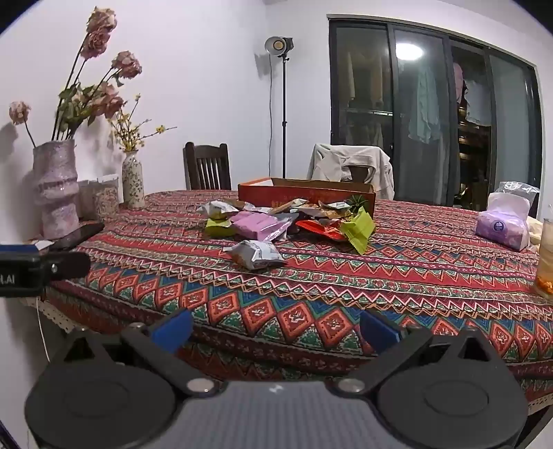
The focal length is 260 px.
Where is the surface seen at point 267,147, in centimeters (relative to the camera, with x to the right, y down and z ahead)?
(-8.1, -83.2, 198.6)

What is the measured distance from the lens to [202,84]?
3.704ft

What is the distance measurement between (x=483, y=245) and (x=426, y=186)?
7.183 ft

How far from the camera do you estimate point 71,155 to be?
17.14 inches

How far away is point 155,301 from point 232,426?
0.241m

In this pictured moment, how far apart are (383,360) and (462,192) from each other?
160.86 inches

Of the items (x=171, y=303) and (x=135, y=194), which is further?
(x=135, y=194)

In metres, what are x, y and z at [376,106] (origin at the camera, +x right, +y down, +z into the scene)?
(0.892, -1.286, 1.935)

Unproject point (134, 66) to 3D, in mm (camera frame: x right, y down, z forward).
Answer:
(-417, -534, 516)

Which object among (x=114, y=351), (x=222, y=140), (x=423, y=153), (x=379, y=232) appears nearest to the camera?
(x=114, y=351)

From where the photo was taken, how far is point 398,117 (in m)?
1.852

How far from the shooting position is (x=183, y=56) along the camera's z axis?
0.926 m

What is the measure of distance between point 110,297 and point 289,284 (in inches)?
8.67

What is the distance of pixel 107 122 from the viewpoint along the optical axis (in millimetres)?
646

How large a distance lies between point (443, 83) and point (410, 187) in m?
1.145

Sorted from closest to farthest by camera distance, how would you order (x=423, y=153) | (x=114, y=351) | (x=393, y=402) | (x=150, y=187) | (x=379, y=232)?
(x=393, y=402) → (x=114, y=351) → (x=379, y=232) → (x=150, y=187) → (x=423, y=153)

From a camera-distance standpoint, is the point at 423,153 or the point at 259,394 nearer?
the point at 259,394

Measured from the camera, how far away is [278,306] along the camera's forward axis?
0.240m

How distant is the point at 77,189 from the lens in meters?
0.481

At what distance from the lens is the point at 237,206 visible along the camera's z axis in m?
0.531

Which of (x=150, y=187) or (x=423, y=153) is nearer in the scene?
(x=150, y=187)

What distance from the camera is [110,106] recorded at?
415 mm

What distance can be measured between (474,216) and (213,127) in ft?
4.402
